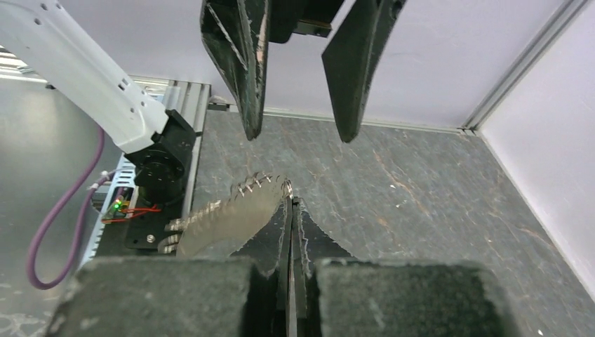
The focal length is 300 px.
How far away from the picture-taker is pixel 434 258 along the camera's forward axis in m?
0.53

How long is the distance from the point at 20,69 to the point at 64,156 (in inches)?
10.49

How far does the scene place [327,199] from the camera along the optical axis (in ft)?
1.84

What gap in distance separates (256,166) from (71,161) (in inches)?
12.10

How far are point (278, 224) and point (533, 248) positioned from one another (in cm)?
68.3

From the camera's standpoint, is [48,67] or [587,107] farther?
[587,107]

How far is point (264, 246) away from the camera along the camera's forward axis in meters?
0.09

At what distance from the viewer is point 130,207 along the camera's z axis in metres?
0.46

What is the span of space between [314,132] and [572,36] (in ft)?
1.87

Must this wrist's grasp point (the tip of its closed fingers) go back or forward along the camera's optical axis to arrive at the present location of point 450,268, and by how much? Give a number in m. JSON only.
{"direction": "back", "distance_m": 0.116}

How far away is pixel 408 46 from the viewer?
670mm

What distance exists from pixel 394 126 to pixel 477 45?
0.25 meters

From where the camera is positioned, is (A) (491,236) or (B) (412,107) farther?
(B) (412,107)

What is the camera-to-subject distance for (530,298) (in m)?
0.51

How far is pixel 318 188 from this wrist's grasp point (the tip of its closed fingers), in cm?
42.5

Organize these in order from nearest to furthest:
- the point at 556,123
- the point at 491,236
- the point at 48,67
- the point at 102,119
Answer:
the point at 48,67
the point at 102,119
the point at 491,236
the point at 556,123

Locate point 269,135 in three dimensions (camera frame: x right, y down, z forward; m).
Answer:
(-0.055, -0.072, 0.636)

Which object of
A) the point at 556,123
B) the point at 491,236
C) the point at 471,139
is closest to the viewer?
the point at 491,236

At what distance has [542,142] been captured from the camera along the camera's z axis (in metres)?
0.67

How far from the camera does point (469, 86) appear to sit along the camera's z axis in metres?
0.77

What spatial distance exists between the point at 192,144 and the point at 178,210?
4.52 inches

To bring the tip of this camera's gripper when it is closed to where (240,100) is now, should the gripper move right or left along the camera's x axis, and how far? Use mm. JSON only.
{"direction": "left", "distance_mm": 29}

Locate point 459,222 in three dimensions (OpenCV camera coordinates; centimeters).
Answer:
(31.8, 10.4, 58.9)

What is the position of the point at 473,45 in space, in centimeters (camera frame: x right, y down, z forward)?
(40.0, -27.9, 67.8)

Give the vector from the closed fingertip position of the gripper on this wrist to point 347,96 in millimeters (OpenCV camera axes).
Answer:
(34, -62, 40)

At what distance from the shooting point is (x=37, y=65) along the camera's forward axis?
29.5cm

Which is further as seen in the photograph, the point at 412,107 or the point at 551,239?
the point at 412,107
